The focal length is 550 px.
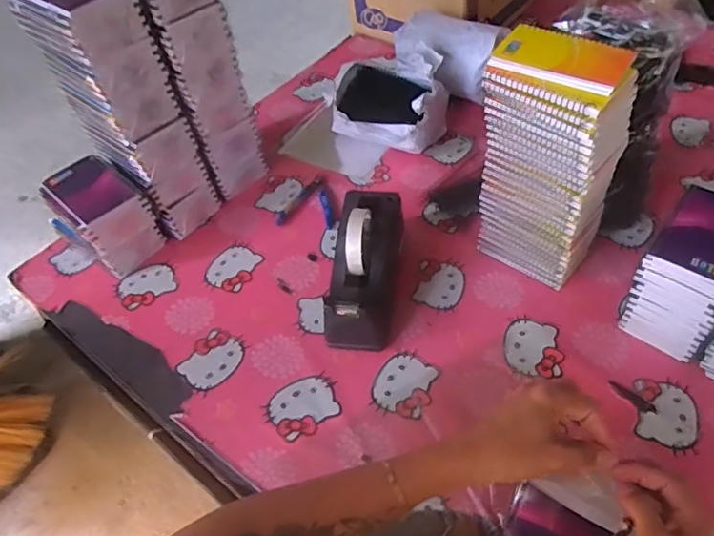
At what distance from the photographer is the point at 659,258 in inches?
22.12

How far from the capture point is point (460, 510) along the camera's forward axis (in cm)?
56.6

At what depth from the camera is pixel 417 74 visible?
3.081 feet

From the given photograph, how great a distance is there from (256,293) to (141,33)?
35.2 centimetres

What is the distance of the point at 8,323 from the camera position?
2.121 meters

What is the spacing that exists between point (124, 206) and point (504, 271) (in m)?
0.537

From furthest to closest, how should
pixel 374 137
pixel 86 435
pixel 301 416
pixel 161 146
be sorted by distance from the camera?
pixel 86 435, pixel 374 137, pixel 161 146, pixel 301 416

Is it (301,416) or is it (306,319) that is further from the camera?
(306,319)

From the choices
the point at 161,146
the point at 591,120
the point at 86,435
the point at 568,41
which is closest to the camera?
the point at 591,120

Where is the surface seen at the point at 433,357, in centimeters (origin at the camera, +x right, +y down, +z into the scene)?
(9.8, 11.3, 68.1)

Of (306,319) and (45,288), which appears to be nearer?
(306,319)

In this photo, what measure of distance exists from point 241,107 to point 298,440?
19.96 inches

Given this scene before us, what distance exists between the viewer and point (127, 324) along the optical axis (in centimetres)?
78.4

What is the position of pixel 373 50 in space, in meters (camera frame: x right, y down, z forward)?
(0.040, -0.480, 1.230)

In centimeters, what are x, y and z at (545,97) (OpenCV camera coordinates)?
(19.2, -17.2, 54.7)

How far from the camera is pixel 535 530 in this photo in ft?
1.743

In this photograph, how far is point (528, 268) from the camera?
731 millimetres

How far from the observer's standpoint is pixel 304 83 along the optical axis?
1.107 metres

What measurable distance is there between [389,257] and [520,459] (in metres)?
0.364

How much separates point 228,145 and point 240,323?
11.57 inches

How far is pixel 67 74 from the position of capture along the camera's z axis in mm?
726

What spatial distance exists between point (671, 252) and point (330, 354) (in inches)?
16.36

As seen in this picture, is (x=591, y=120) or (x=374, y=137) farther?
(x=374, y=137)
